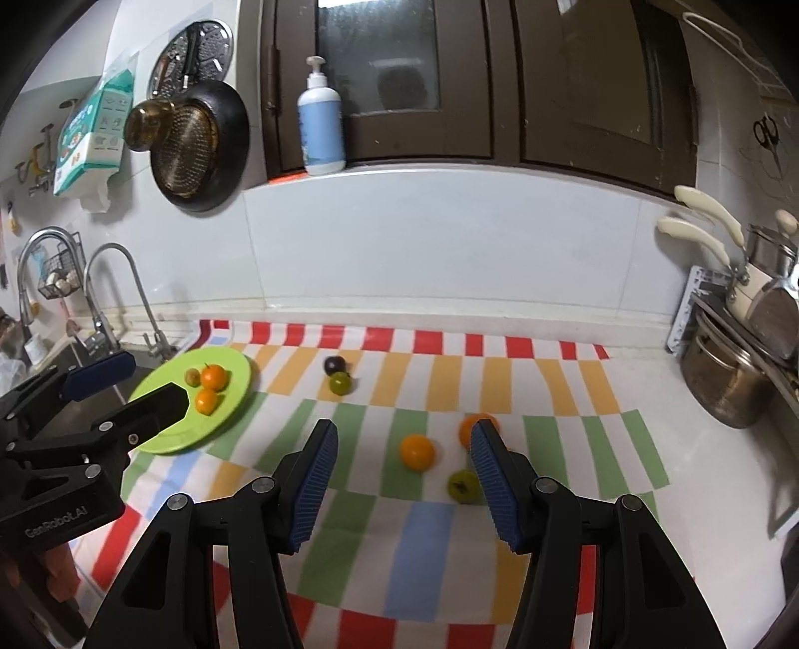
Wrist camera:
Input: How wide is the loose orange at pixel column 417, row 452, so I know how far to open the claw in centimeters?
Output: 3.2 centimetres
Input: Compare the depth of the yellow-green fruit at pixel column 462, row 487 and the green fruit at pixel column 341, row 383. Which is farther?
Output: The green fruit
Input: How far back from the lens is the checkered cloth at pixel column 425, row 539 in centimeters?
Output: 21.6 centimetres
